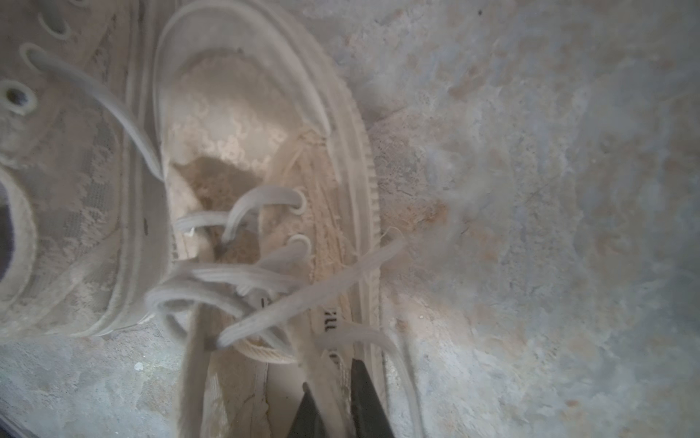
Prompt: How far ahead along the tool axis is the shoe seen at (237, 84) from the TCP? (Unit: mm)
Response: 62 millimeters

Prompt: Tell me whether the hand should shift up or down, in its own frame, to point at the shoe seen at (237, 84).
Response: up

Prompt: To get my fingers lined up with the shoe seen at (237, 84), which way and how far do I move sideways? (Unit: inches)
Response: 1.8 inches to the left

